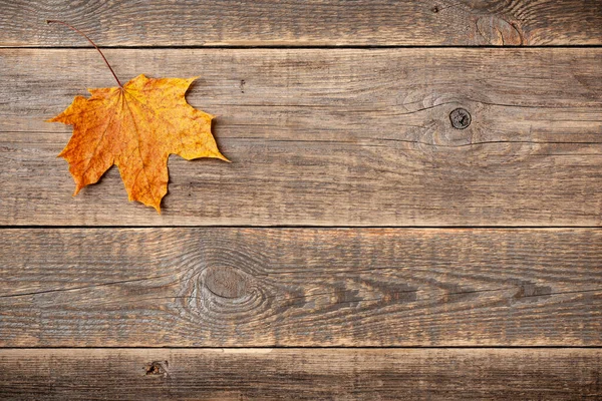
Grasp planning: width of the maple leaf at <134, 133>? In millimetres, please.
123 millimetres.
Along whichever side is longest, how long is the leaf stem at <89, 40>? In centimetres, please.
7.1 centimetres.
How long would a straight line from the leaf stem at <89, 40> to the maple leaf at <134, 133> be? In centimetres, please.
7.9 centimetres.
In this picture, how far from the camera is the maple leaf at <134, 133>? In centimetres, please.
50.6 centimetres.
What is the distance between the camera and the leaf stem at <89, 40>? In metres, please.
0.525 metres.
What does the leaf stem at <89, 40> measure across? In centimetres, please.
0.2 centimetres.
